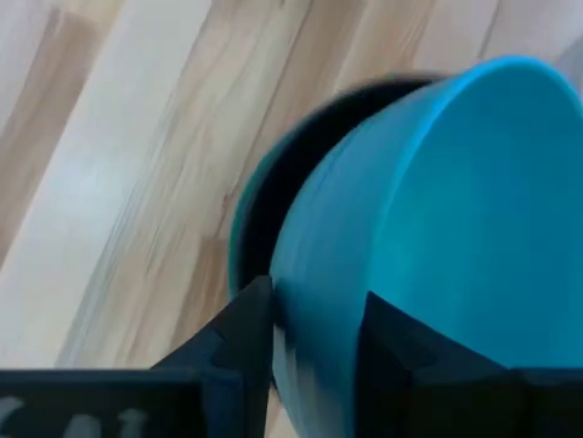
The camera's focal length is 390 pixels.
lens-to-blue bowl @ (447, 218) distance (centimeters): 15.7
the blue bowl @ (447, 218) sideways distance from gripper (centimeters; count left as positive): -6.4
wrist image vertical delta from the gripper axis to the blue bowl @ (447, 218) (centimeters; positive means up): 0.4
